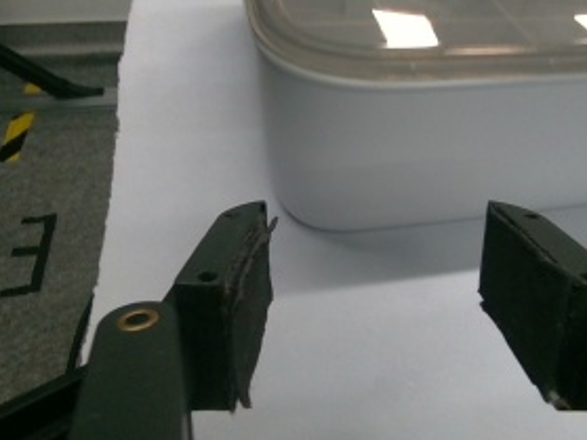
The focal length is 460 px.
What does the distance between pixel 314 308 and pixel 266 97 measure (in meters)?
0.078

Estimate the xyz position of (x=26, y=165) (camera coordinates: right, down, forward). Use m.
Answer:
(-0.630, -0.131, 1.128)

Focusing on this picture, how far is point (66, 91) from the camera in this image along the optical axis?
1.256 metres

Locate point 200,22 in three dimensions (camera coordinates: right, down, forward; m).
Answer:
(-0.063, -0.136, 0.315)

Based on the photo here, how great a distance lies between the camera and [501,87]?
0.447 ft

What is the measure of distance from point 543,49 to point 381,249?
0.094 meters

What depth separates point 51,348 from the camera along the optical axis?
0.835 metres

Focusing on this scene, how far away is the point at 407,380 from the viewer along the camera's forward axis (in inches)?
6.00

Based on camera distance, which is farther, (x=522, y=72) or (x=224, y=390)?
(x=522, y=72)

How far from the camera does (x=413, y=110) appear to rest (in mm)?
139

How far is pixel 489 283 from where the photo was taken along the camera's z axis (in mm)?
96

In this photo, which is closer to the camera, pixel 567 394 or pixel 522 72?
pixel 567 394

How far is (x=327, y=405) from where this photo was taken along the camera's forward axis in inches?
5.79

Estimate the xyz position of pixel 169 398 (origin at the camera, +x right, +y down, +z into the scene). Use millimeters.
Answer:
(-14, 21, 55)

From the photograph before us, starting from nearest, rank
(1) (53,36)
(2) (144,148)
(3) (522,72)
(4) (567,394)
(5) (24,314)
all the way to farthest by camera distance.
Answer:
(4) (567,394), (3) (522,72), (2) (144,148), (5) (24,314), (1) (53,36)

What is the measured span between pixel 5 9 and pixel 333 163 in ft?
5.037

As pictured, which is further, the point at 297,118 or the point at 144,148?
the point at 144,148

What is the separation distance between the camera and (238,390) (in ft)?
0.255

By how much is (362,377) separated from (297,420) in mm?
26

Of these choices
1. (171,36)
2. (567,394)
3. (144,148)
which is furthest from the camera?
(171,36)

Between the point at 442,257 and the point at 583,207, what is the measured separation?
79mm

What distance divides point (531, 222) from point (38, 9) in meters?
1.592

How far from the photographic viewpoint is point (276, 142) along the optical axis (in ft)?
0.547
